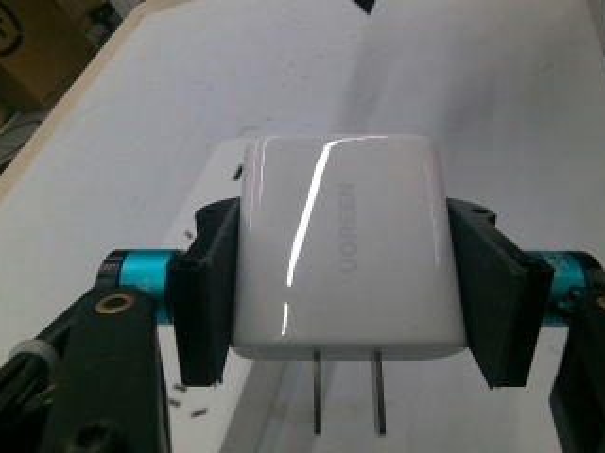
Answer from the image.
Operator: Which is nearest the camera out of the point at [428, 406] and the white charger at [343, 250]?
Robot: the white charger at [343, 250]
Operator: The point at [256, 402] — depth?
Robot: 0.180 meters
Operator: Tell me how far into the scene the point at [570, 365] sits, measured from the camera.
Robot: 0.070 meters
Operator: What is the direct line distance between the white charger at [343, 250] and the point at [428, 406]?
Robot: 0.112 meters
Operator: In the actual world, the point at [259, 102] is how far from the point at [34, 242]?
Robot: 0.220 meters
